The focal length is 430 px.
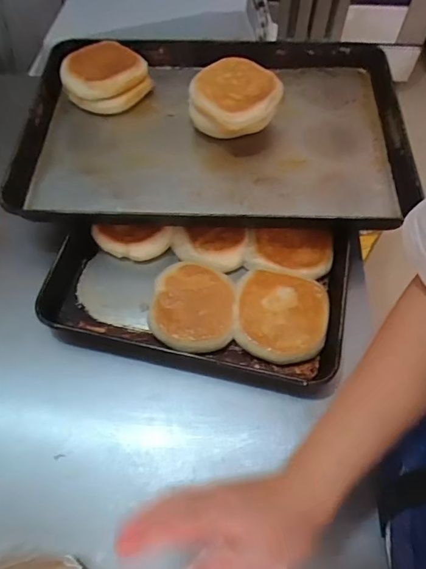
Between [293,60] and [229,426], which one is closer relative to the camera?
[229,426]

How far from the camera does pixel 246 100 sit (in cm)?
64.3

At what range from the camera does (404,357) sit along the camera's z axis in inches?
14.23

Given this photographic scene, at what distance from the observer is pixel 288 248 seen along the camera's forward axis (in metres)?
0.630

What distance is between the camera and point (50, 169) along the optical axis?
66.7 centimetres

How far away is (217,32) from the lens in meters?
1.000

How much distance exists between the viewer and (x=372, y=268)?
0.662 meters

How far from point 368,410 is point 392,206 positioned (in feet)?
1.250

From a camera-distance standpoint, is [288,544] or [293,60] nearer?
[288,544]

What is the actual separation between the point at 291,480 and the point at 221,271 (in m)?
0.346

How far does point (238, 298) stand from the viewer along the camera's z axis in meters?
0.589

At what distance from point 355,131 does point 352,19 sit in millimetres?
1272

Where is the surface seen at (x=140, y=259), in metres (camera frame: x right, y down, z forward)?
(-0.110, -0.038, 0.650)

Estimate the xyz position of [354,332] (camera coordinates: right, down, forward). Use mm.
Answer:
(226, 77, 679)

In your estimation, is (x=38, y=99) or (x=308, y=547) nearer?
(x=308, y=547)

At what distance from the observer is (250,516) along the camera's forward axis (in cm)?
31.7

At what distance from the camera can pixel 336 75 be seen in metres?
0.773

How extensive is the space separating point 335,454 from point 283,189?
42.7cm

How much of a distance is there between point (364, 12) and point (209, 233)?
1.539 metres

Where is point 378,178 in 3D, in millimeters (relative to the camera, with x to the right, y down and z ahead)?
(261, -167, 671)

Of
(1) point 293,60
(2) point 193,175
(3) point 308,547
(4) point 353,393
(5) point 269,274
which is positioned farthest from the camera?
(1) point 293,60

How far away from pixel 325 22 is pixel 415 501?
176.4 centimetres

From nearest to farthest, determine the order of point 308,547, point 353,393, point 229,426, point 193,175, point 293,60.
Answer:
point 308,547, point 353,393, point 229,426, point 193,175, point 293,60
